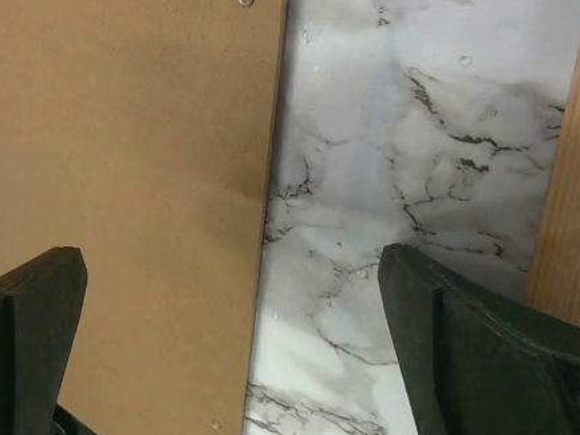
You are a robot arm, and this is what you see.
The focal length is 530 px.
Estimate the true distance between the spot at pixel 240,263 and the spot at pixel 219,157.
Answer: 4.0 cm.
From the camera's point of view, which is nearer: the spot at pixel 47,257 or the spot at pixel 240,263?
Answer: The spot at pixel 47,257.
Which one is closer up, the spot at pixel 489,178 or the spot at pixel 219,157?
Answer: The spot at pixel 489,178.
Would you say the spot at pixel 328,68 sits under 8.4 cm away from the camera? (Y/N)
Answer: N.
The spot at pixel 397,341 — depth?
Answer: 14.2 cm.
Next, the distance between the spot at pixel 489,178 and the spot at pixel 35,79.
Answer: 17.1 cm.
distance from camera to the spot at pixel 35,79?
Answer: 19.9 cm.
